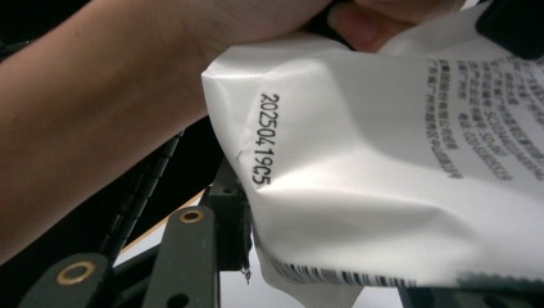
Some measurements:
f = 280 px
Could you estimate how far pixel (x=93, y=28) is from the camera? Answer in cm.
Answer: Estimated at 7.4 cm.
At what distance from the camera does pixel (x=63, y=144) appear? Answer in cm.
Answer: 8.4 cm from the camera.
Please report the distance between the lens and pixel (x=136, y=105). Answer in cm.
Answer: Estimated at 8.3 cm.
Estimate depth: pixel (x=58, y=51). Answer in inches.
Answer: It's roughly 3.0 in from the lens.
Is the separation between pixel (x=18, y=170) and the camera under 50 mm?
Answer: No.
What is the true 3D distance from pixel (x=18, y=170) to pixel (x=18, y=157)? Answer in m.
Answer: It comes to 0.004 m.
